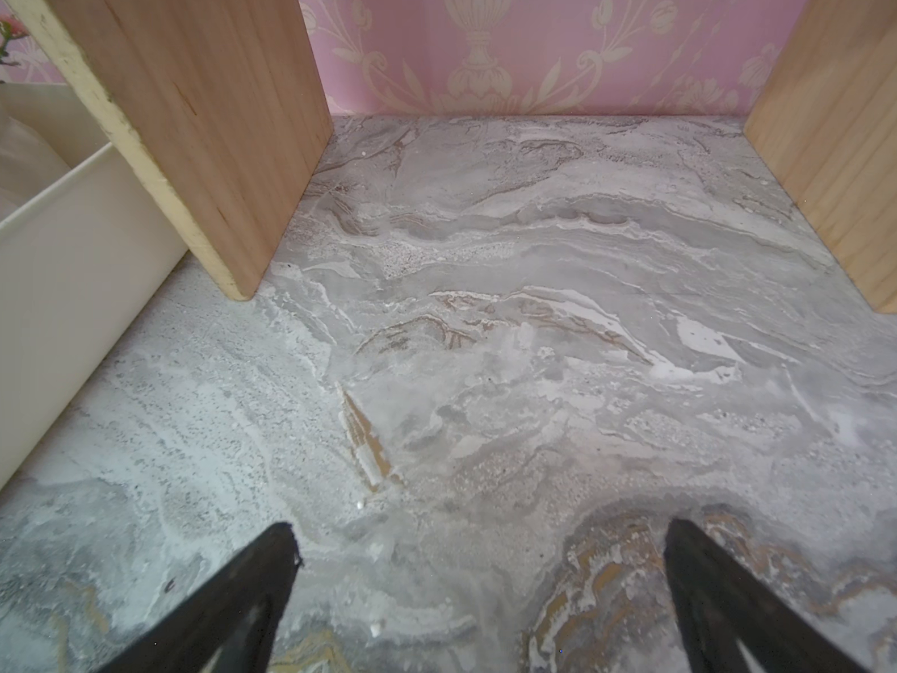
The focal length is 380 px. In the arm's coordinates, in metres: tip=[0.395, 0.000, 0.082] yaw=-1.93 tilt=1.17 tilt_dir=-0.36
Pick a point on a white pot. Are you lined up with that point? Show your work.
White pot: at (37, 297)
Spot straight below the gripper: (478, 590)
Offset right in the picture ~ -0.193 m
Offset up in the picture ~ 0.092 m
Picture right, in the arm's axes = (cos(yaw), sin(yaw)) = (cos(-1.93), sin(-1.93)) = (-0.352, -0.936)
Picture up, in the arm's axes = (-sin(yaw), cos(yaw)) = (0.936, -0.352)
Move = offset right * picture right + offset up * picture up = -0.193 * (-0.352, -0.936) + 0.092 * (0.936, -0.352) = (0.154, 0.148) m
Target = tip + move = (0.395, 0.000) + (0.154, 0.148) = (0.549, 0.148) m
Length of the move = sqrt(0.154**2 + 0.148**2) = 0.214 m
Lined up (within 0.02 m)? 0.214 >= 0.02, so no
